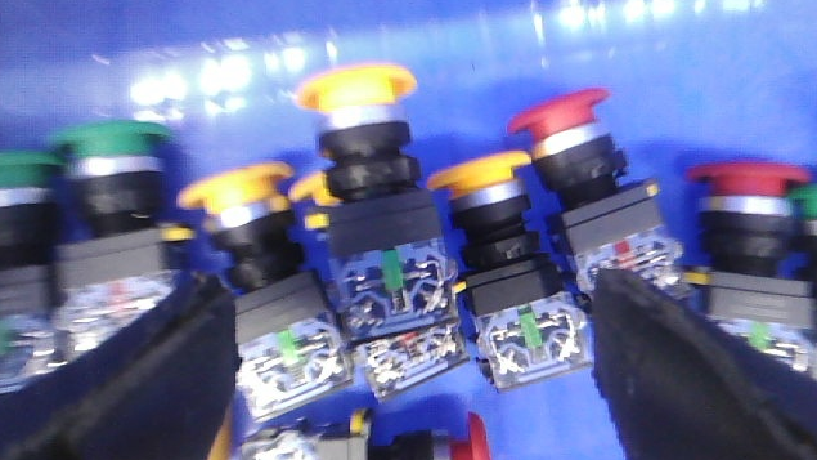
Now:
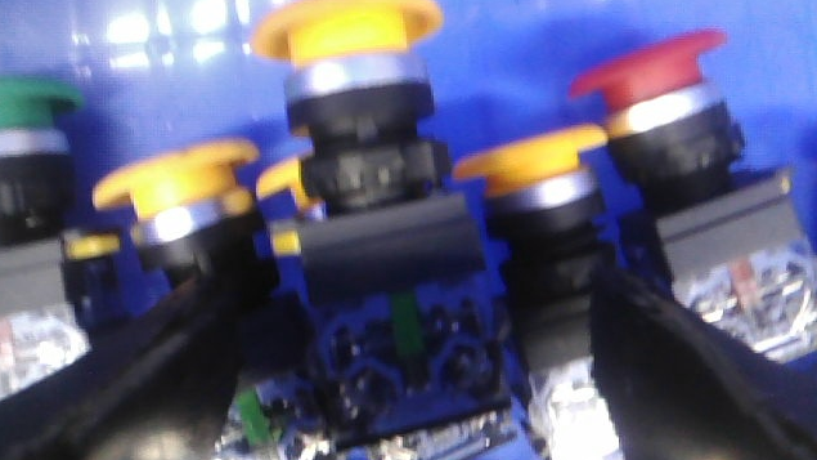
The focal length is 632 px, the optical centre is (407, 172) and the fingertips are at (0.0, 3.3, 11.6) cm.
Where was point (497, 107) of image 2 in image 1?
[460, 139]
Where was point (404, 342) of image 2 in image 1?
[390, 281]
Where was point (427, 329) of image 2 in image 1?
[405, 273]
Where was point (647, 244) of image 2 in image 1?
[559, 230]
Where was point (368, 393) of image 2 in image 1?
[368, 312]
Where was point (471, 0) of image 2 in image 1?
[440, 67]
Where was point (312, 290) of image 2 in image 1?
[333, 248]
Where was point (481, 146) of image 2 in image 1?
[449, 164]
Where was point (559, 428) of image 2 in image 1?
[498, 355]
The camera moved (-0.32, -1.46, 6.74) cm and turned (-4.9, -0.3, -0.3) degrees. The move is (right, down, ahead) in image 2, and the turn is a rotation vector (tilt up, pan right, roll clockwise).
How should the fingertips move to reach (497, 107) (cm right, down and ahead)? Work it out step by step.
Same point in image 1: (460, 139)
Lens distortion: small
With the camera's turn undone = (460, 139) rotated by (4.9, 0.3, 0.3) degrees = (464, 85)
Disparity in x = 464 - 497 = -33 px
Pixels from centre = 464 - 407 = 57 px
Depth = (focal length * move right - pixels from centre * move ahead) / disparity = (632 * (-0.32) - 57 * 6.74) / (-33) = (-202.24 - 384.18) / (-33) = -586.42 / (-33) = 17.8 cm
Right of the camera = (x - centre x) * depth / focal length = (497 - 407) * 17.8 / 632 = 2.5 cm
Down from the camera = (y - centre y) * depth / focal length = (107 - 172) * 17.8 / 632 = -1.8 cm
Offset = (right, down, depth) - fingertips = (2.5, -1.8, 17.8) - (0.0, 3.3, 11.6) = (2.5, -5.1, 6.2) cm
Would closing now pinch that exact spot? no
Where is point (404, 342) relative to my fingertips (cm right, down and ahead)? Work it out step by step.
Same point in image 1: (390, 281)
Lens distortion: small
With the camera's turn undone = (390, 281) rotated by (4.9, 0.3, 0.3) degrees = (393, 226)
Disparity in y = 226 - 342 = -116 px
Pixels from centre = 226 - 172 = 54 px
Depth = (focal length * move down - pixels from centre * move ahead) / disparity = (632 * (-1.46) - 54 * 6.74) / (-116) = (-922.72 - 363.96) / (-116) = -1286.68 / (-116) = 11.1 cm
Right of the camera = (x - centre x) * depth / focal length = (404 - 407) * 11.1 / 632 = -0.1 cm
Down from the camera = (y - centre y) * depth / focal length = (342 - 172) * 11.1 / 632 = 3.0 cm
Offset = (right, down, depth) - fingertips = (-0.1, 3.0, 11.1) - (0.0, 3.3, 11.6) = (-0.1, -0.3, -0.5) cm
Would closing now pinch that exact spot? yes
